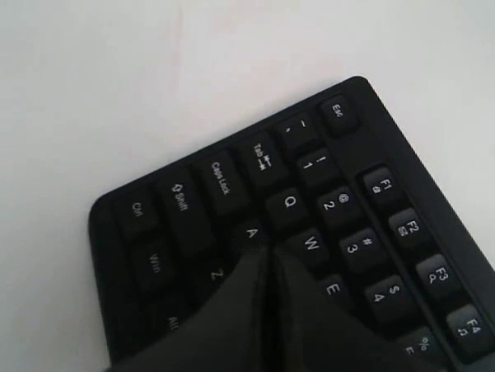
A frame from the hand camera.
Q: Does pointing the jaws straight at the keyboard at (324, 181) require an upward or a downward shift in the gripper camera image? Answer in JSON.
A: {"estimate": "up"}
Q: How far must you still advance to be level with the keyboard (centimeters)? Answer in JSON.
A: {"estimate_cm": 5.4}
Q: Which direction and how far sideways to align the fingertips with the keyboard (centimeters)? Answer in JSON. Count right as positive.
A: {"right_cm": 2.4}
